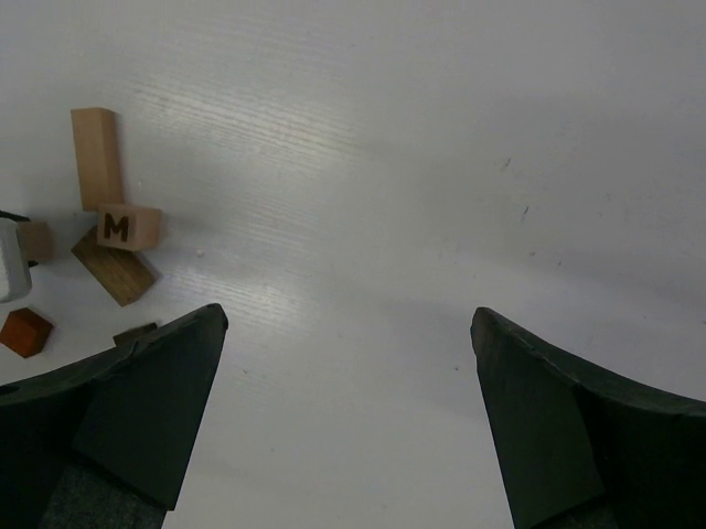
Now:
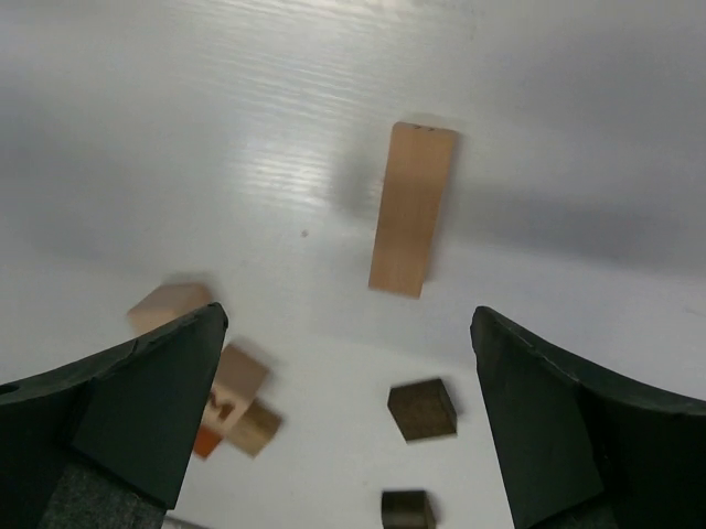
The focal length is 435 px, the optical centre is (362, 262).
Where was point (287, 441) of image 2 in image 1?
hidden
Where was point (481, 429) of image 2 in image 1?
hidden
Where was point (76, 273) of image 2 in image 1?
out of view
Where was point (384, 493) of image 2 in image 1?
hidden
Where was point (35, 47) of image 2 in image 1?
out of view
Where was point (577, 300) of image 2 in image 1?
[229, 263]
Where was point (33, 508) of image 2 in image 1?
on the gripper
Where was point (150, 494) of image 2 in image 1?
on the gripper
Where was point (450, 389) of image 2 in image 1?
hidden
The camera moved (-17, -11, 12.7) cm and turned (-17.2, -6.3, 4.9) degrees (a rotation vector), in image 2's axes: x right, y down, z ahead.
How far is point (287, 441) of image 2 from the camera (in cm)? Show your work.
Same point in image 1: hidden, so can't triangulate
Estimated depth ≈ 28.4 cm
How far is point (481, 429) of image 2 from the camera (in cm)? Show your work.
Same point in image 1: hidden, so can't triangulate
Estimated depth ≈ 24.7 cm
